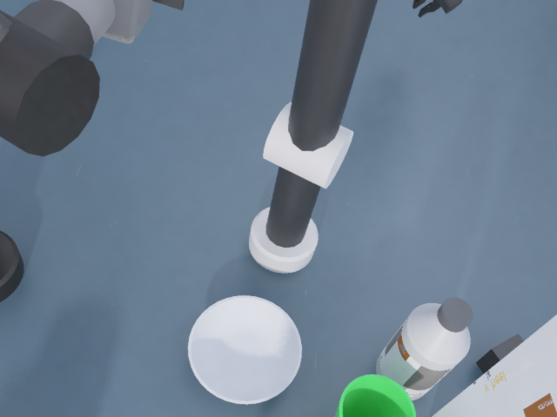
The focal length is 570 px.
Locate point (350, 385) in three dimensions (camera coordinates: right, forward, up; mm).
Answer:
(68, 533, -167)

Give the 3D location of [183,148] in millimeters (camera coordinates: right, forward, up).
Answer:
(-134, 801, 84)

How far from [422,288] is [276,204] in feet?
0.759

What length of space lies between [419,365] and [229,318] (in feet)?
0.709

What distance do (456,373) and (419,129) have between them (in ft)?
1.296

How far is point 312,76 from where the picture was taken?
18.34 inches

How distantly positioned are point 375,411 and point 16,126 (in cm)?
44.0

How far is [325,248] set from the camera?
28.98 inches

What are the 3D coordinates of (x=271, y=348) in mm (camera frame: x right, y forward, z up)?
(-8, 641, -159)

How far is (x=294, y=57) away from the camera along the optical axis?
953mm

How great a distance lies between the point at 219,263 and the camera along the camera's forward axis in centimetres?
70.1

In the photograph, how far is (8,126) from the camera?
32.8 centimetres

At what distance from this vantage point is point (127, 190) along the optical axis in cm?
74.6

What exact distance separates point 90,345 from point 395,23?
78.2 cm

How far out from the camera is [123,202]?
0.733 m

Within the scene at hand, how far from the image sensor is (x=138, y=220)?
721 mm

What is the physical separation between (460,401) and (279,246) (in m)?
0.265

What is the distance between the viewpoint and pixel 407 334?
1.826ft
